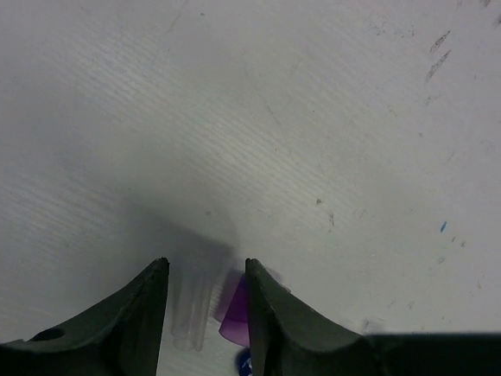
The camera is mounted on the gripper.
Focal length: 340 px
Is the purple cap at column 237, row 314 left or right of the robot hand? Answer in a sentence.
The side of the gripper that the purple cap at column 237, row 314 is on is the right.
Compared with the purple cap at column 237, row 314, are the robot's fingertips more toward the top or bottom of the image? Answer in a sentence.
The robot's fingertips are closer to the top edge than the purple cap at column 237, row 314.
